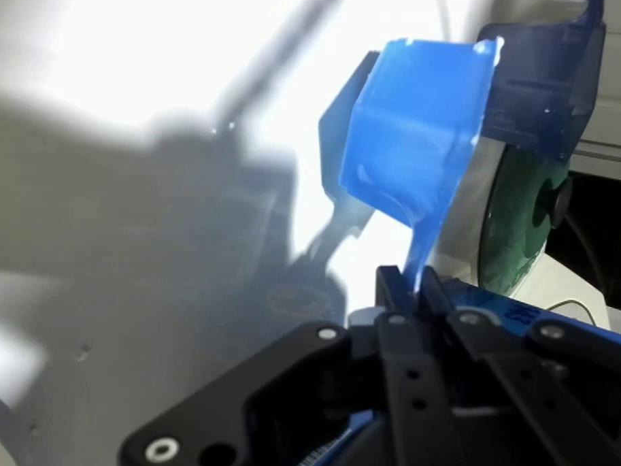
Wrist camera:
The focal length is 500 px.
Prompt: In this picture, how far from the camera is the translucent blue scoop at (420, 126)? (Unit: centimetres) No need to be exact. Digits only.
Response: 16

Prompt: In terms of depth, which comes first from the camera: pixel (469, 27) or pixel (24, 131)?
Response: pixel (24, 131)

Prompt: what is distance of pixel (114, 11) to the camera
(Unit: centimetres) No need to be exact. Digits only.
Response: 13

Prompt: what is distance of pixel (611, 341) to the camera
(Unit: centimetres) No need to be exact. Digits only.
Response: 12

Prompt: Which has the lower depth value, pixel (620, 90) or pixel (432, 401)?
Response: pixel (432, 401)

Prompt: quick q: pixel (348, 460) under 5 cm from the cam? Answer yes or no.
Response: No

